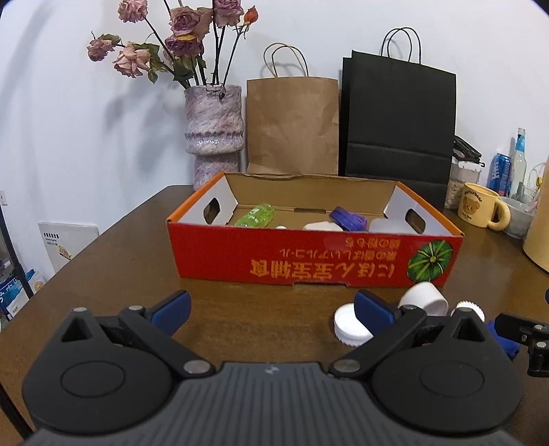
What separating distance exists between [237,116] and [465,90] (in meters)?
0.618

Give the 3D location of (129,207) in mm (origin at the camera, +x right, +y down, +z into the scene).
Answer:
(-450, -66, 714)

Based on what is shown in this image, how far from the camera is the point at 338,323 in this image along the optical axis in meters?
0.201

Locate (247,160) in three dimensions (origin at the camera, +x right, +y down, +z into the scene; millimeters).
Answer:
(-62, -167, 607)

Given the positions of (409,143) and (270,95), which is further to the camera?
(270,95)

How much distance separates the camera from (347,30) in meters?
0.458

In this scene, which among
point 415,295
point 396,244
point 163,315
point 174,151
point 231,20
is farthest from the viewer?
point 174,151

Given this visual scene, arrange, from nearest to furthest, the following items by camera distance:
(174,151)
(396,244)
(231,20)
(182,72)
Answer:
(396,244), (231,20), (182,72), (174,151)

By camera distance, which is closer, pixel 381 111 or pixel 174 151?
pixel 381 111

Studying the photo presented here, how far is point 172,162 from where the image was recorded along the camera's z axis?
64.3 centimetres

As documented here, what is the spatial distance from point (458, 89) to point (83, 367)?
2.657 feet

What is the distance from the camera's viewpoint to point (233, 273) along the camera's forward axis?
0.882 feet

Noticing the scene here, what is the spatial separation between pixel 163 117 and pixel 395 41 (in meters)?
0.633

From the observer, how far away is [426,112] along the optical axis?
429 mm

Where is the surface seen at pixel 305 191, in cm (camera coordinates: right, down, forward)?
(5.8, -6.8, 45.6)

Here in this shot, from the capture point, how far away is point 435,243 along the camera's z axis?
23.4cm

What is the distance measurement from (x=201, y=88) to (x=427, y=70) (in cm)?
47.4

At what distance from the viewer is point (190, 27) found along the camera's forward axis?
320mm

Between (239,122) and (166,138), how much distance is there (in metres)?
0.238

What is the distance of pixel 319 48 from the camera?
48.9 cm

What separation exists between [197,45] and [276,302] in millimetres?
439

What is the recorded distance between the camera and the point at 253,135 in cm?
55.1

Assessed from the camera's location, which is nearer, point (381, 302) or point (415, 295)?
point (381, 302)
